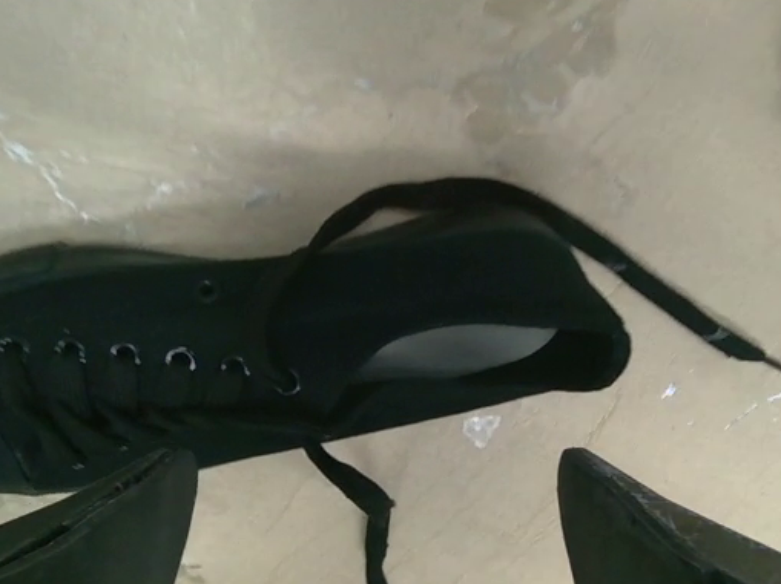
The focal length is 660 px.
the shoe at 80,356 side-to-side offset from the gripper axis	3.6 in to the left
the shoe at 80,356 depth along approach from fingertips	2.0 in
